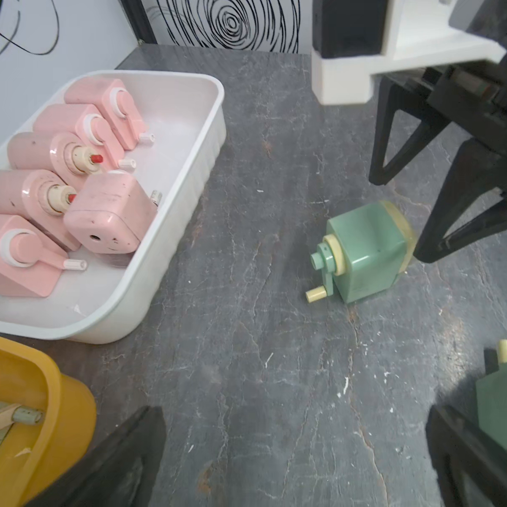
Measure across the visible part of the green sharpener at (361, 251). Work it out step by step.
Real size ≈ 8.7 cm
Endpoints: (316, 269), (413, 232)
Apparent size = √((413 − 316)² + (269 − 232)²) = 104 px
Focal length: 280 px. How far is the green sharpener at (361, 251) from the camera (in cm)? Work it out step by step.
Distance from the camera = focal length × real size ÷ apparent size = 280 × 8.7 ÷ 104 = 23.4 cm
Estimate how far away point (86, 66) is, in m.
0.550
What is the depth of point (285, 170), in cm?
39.6
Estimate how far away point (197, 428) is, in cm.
24.5
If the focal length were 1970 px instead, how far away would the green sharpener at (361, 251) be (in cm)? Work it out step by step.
Distance from the camera = focal length × real size ÷ apparent size = 1970 × 8.7 ÷ 104 = 164.8 cm
